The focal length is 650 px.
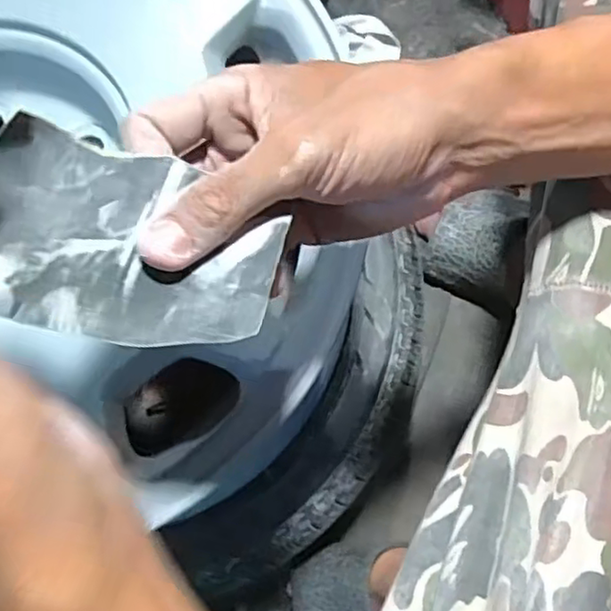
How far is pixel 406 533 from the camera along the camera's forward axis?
0.615 m

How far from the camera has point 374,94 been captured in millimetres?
232

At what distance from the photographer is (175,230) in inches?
8.90

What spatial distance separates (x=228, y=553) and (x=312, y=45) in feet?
1.223

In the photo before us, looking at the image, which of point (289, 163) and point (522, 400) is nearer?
point (289, 163)

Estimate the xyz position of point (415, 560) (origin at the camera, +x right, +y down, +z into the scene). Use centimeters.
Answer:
(5.0, 11.6, 29.0)

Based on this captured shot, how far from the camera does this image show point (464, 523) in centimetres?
27.4

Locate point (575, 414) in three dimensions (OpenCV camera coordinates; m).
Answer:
(0.117, 0.047, 0.279)

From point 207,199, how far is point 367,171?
57 mm

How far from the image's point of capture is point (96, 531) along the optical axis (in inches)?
6.85

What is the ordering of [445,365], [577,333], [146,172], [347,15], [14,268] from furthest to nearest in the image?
[347,15] > [445,365] > [577,333] > [146,172] > [14,268]

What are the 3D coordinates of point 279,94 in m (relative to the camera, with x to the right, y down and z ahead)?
(-0.010, -0.078, 0.249)

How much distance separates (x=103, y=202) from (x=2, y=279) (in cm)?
4.4

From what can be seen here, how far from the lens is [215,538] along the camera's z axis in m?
0.501

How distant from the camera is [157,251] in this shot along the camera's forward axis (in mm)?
224

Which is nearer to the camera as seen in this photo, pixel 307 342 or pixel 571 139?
pixel 571 139

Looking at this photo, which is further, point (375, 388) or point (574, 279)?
point (375, 388)

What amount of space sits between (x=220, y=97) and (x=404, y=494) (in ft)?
1.594

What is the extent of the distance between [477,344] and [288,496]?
0.291 m

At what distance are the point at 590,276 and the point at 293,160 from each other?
0.162 meters

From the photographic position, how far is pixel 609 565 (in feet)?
0.837

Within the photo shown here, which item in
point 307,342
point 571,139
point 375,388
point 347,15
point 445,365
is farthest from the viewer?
point 347,15

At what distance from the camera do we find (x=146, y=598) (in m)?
0.175
